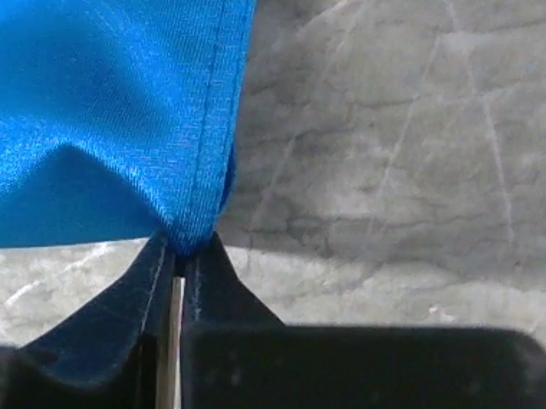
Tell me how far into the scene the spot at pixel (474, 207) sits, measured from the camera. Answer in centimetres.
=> 14.0 centimetres.
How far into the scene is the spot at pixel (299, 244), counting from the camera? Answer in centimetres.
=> 15.3 centimetres.
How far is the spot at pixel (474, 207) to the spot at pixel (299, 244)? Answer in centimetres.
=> 4.1 centimetres.
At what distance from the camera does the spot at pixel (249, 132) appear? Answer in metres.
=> 0.141 metres.
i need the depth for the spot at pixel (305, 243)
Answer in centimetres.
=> 15.3 centimetres.
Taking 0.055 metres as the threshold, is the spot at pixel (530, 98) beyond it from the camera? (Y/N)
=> Y.
